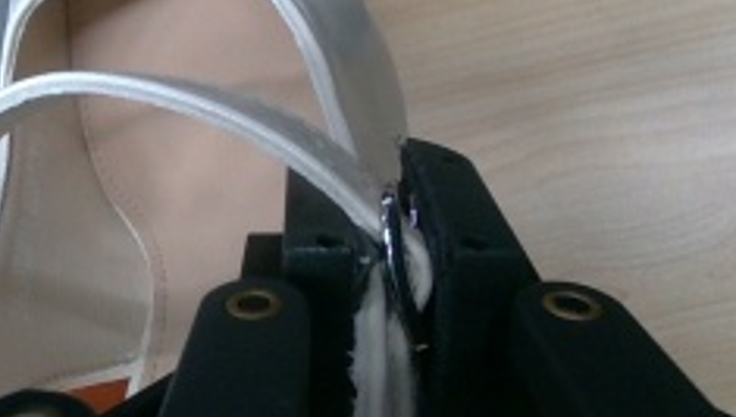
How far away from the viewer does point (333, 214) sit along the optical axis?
3.61 inches

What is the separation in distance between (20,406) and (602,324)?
5.8cm

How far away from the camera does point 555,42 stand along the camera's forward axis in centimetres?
30.0

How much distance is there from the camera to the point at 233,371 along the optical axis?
63 millimetres

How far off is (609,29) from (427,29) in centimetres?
7.9

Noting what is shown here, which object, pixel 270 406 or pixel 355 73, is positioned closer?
pixel 270 406

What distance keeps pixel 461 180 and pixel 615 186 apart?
0.20m

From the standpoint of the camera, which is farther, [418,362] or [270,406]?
[418,362]

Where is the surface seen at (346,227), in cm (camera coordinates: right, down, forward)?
(-0.3, 0.2, 8.9)

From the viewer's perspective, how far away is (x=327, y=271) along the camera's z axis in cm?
8.2

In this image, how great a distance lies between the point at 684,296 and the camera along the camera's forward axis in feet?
0.85

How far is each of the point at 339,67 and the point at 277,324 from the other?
0.08m

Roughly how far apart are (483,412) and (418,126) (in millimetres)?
236

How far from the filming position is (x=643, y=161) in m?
0.28

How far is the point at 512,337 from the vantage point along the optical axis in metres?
0.08

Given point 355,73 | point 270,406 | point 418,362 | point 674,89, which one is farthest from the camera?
point 674,89

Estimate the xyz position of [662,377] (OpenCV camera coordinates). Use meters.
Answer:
(0.027, 0.015, 0.065)

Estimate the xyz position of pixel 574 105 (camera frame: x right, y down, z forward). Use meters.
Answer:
(0.085, -0.043, 0.290)

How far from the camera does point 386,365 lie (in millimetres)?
83

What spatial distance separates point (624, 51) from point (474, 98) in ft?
0.21

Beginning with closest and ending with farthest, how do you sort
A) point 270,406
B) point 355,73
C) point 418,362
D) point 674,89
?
point 270,406 < point 418,362 < point 355,73 < point 674,89

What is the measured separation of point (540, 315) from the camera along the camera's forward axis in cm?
7.4
